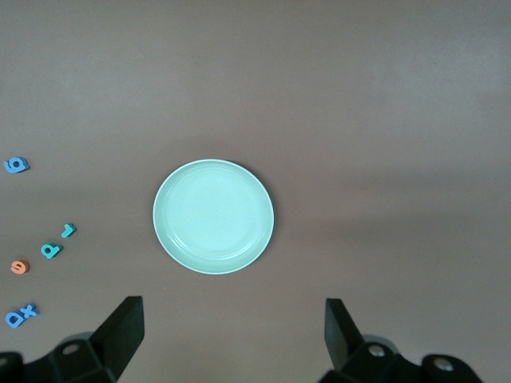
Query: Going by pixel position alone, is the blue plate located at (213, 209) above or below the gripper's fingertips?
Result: Above.
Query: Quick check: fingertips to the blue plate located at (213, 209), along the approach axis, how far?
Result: 14.3 in.
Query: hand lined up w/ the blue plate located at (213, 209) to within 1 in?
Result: No.
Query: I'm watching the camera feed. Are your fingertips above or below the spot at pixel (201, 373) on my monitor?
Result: Above.
